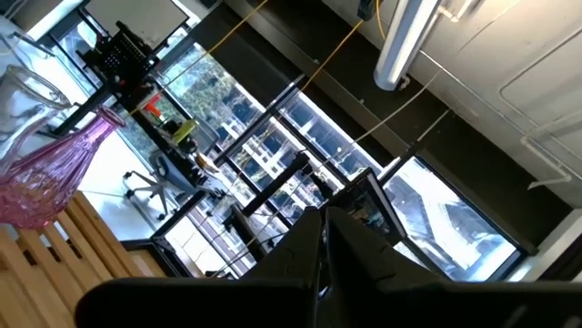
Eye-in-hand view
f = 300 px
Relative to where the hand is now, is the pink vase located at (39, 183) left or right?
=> left
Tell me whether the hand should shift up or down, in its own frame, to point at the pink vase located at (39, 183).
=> down
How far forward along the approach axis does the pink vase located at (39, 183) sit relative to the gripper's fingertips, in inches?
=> 7.4
